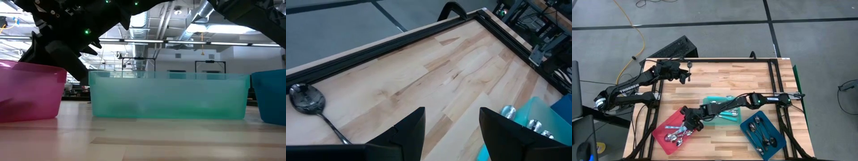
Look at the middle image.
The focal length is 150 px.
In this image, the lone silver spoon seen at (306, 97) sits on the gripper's left.
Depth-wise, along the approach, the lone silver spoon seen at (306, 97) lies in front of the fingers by 11 centimeters.
